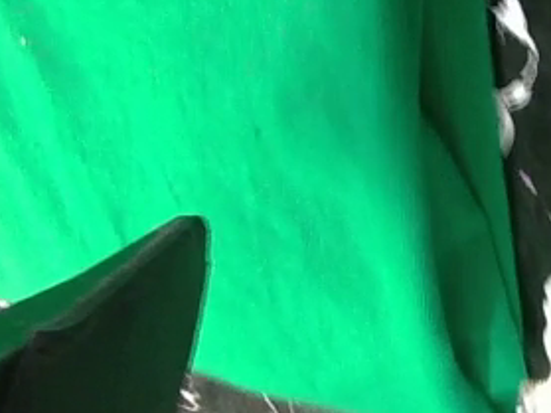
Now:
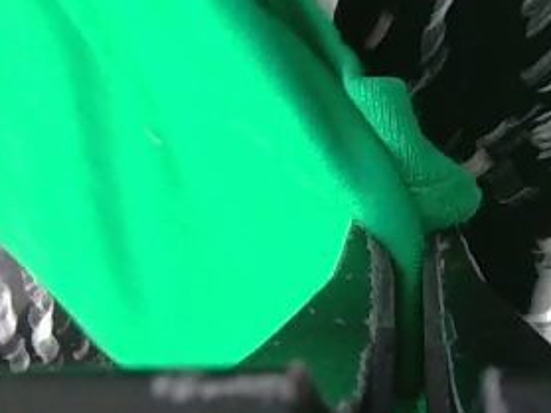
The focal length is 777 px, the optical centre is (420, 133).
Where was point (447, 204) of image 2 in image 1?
moved
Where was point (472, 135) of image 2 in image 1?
hidden
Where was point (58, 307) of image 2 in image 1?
hidden
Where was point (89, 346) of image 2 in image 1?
hidden
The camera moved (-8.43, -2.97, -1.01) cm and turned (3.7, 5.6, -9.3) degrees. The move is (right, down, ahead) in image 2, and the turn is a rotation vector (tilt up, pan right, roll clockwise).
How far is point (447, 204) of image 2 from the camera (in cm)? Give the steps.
Match in image 1: it moved, so can't triangulate
Depth by eye ≈ 14.4 cm
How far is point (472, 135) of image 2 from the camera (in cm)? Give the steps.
Match in image 1: hidden, so can't triangulate
Depth by eye ≈ 22.8 cm
